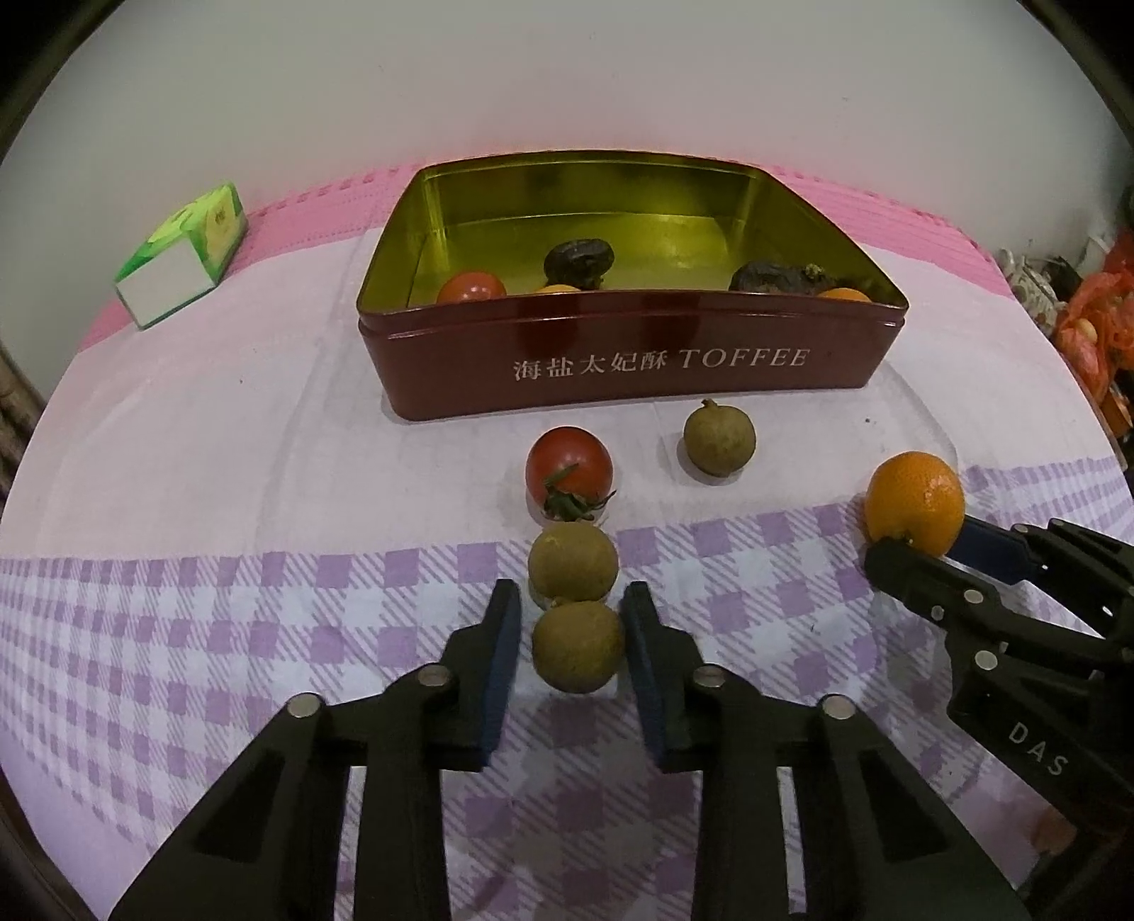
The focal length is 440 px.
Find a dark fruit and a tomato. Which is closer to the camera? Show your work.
Dark fruit: at (576, 263), depth: about 18.7 cm
Tomato: at (568, 471), depth: about 12.4 cm
Compare the depths: 12.4 < 18.7
Closer: tomato
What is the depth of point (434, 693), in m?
0.072
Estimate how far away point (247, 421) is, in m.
0.164
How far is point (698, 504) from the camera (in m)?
0.145
